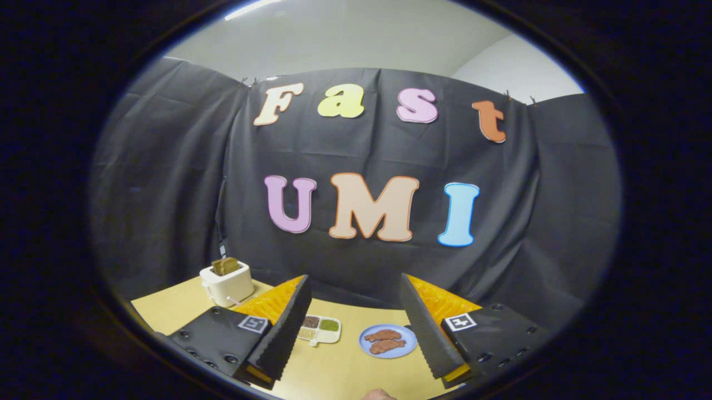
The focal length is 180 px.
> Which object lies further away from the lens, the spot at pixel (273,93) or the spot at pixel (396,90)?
the spot at pixel (273,93)
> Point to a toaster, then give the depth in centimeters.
(226,283), 48.1 cm
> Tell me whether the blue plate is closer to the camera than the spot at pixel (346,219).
yes
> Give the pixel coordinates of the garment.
not in this picture
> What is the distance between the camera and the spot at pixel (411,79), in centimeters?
65.8 cm
